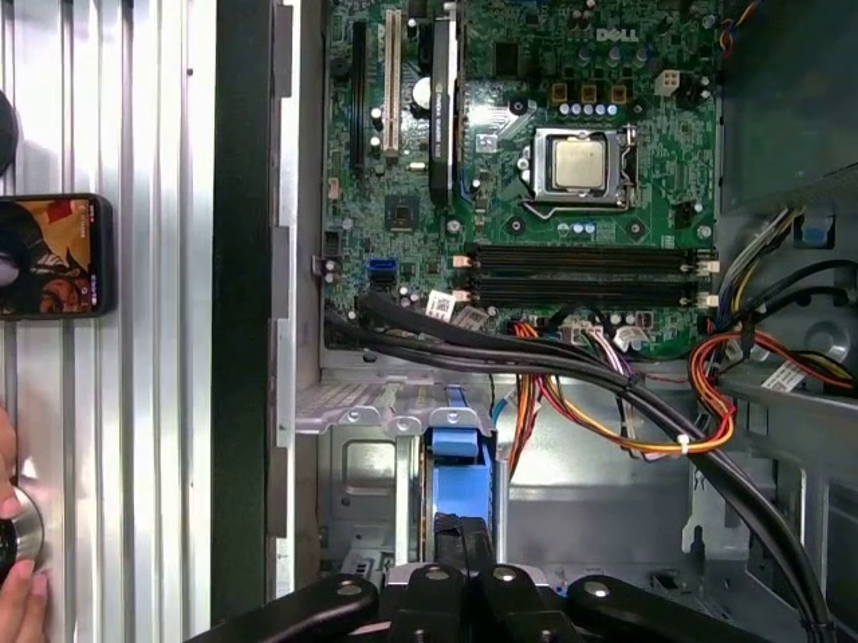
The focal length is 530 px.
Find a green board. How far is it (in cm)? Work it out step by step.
Position in the image: (677, 139)
Endpoints: (326, 156), (715, 156)
Apparent span = 715 - 326 = 389 px
Real span ≈ 24.3 cm
Distance = focal length * real span / apparent span = 530 * 24.3 / 389 = 33.1 cm
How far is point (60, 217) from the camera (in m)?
0.34
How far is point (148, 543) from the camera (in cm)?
35.3
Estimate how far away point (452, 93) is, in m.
0.26
